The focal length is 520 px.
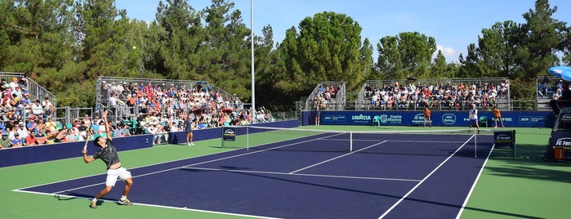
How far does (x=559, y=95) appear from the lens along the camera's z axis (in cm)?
3878

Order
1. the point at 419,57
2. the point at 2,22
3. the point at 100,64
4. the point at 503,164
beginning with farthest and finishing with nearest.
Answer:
the point at 419,57
the point at 100,64
the point at 2,22
the point at 503,164

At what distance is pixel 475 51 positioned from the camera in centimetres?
6297

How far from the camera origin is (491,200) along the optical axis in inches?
481

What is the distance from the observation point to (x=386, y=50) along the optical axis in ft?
232

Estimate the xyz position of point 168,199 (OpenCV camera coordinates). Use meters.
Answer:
(-2.90, 2.24, 12.88)

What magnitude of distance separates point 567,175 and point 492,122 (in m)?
25.2

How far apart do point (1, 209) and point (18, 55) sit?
1224 inches

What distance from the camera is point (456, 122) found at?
4175 centimetres

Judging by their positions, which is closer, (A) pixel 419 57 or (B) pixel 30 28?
(B) pixel 30 28

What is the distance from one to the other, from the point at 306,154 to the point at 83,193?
11033 mm

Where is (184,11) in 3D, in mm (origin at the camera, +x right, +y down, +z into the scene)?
(-10783, -10392, 55281)

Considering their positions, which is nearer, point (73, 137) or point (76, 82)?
point (73, 137)

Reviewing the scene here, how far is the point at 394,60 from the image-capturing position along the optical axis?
228ft

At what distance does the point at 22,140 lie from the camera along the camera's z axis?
829 inches

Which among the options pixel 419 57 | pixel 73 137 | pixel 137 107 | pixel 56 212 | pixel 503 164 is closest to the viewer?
pixel 56 212

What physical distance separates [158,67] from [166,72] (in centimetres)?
97

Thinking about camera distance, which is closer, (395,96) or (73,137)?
(73,137)

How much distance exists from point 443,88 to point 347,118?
28.6 feet

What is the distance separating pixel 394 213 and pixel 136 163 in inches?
497

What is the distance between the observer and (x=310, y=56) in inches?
2307

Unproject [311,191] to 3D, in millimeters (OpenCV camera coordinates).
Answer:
(696, 2185, 13820)

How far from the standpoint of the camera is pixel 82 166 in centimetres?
1953
